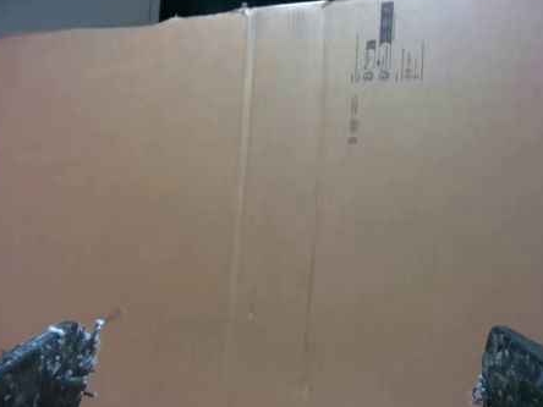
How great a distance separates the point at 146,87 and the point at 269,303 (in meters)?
0.470

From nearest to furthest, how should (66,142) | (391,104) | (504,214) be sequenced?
1. (504,214)
2. (391,104)
3. (66,142)

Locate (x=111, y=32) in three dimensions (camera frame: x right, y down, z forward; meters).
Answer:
(-0.323, -0.349, 0.817)

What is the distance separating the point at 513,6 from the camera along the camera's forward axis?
0.535m

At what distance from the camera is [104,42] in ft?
2.694

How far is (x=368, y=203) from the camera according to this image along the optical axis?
0.605 metres

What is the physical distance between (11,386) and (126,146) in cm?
76.3

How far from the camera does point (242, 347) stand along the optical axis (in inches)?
26.39

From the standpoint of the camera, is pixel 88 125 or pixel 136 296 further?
pixel 88 125

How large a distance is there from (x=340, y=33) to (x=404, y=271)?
0.390 m

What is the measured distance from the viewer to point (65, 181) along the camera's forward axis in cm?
83.5

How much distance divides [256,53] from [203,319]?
47.2 cm

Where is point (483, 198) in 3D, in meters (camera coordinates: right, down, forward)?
(0.300, -0.007, 0.543)

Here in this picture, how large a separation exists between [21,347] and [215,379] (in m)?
0.666

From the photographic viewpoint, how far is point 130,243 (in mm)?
763

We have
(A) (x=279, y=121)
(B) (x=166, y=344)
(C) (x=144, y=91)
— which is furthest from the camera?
(C) (x=144, y=91)

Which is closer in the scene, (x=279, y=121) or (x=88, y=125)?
(x=279, y=121)

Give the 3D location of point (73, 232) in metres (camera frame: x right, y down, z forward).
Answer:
(-0.395, 0.059, 0.816)

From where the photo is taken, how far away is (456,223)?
556mm

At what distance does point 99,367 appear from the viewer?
0.772m

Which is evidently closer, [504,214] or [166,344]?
[504,214]

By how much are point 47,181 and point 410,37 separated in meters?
0.762

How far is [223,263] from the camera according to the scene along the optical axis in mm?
690
